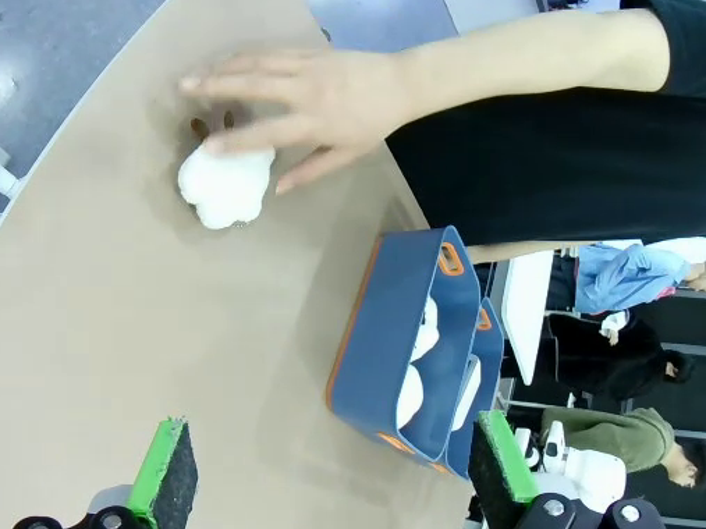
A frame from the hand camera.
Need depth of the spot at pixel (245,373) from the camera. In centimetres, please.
Approximately 45.4 centimetres.
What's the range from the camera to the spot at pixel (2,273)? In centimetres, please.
It's about 25.8 centimetres away.
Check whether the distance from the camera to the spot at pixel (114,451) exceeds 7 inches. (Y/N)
Y
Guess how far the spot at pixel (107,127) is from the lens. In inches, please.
12.7 inches from the camera.
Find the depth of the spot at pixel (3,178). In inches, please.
Depth: 36.0 inches.
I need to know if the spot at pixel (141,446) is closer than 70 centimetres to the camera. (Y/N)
Y
